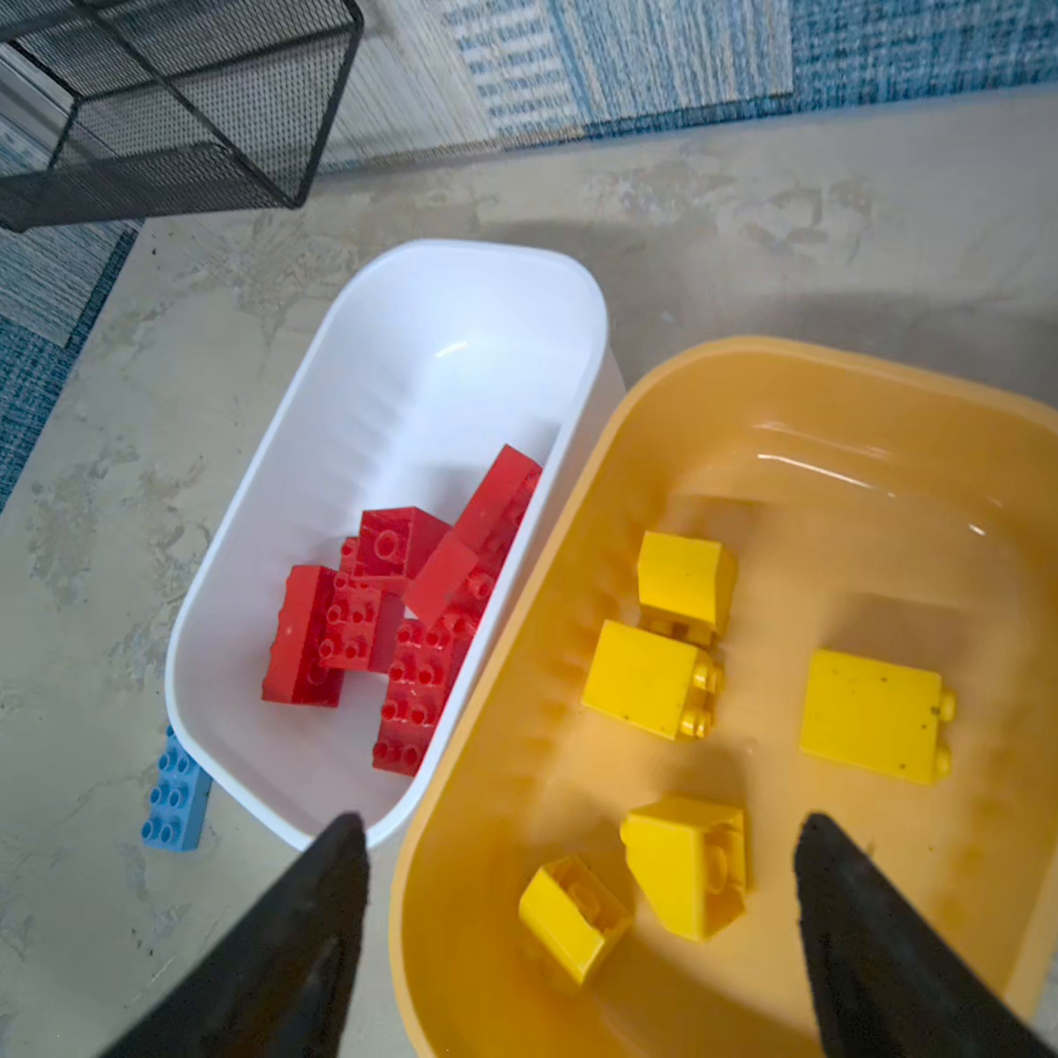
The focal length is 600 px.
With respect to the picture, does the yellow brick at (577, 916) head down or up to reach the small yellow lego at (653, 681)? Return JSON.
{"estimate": "up"}

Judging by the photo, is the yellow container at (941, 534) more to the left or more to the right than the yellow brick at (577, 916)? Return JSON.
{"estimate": "right"}

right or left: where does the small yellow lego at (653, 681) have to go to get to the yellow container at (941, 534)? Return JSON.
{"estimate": "right"}

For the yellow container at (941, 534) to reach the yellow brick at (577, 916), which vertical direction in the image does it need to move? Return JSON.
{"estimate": "down"}

